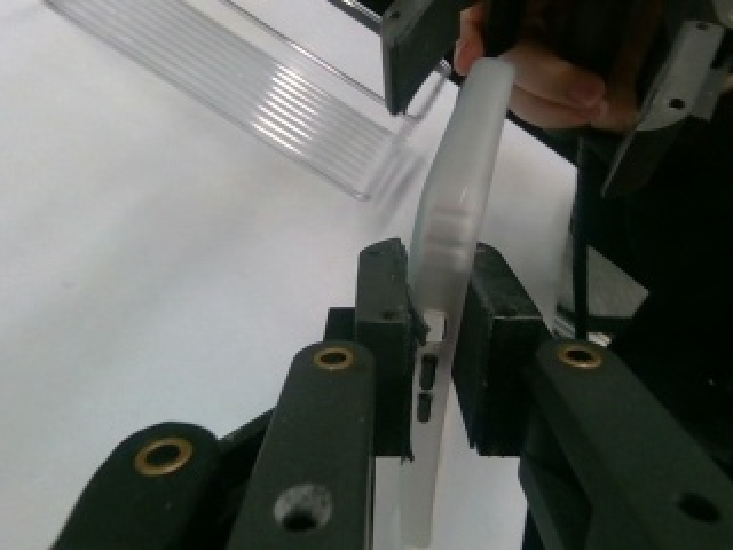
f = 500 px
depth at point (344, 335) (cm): 9.0
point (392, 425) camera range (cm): 8.3
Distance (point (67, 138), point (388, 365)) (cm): 26.6
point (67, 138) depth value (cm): 27.0
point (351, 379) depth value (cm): 6.9
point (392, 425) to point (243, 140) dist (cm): 28.3
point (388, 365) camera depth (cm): 8.2
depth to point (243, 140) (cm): 32.8
